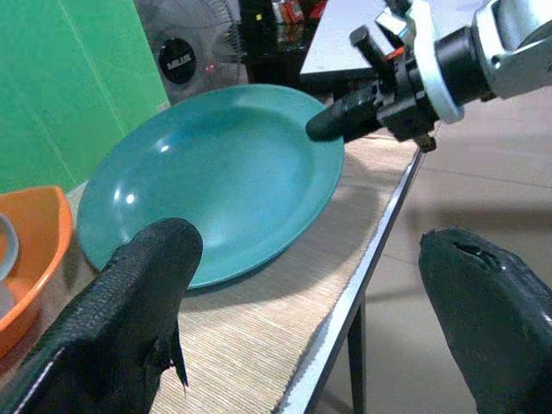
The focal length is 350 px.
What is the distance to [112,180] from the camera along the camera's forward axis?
1.051 feet

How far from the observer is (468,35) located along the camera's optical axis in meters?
0.206

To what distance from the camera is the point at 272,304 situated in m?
0.222

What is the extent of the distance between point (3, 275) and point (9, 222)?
4.0 cm

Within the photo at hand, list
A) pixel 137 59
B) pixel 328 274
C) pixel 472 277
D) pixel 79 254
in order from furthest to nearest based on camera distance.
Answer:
pixel 137 59 → pixel 79 254 → pixel 328 274 → pixel 472 277

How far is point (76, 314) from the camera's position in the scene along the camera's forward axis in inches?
2.25

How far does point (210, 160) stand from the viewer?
329 millimetres

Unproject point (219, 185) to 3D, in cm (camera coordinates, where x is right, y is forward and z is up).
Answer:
(-5.3, 30.8, 1.9)

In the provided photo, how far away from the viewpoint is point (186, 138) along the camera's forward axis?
35.2 cm

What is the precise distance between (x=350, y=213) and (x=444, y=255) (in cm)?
19.1

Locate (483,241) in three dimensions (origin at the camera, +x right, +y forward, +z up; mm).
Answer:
(46, 80, -8)

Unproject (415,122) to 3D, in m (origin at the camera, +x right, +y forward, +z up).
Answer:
(0.089, 0.229, 0.055)

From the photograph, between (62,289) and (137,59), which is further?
(137,59)

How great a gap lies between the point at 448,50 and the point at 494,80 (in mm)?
32

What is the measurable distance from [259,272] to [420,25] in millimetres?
193

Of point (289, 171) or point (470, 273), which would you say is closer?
point (470, 273)

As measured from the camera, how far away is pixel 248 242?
250mm

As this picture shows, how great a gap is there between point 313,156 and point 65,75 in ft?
0.914

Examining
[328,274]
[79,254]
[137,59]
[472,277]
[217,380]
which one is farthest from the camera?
[137,59]

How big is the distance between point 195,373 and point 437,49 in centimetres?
24.0

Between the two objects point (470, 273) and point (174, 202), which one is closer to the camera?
point (470, 273)

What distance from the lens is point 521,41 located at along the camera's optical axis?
183mm

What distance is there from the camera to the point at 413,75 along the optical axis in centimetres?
22.0
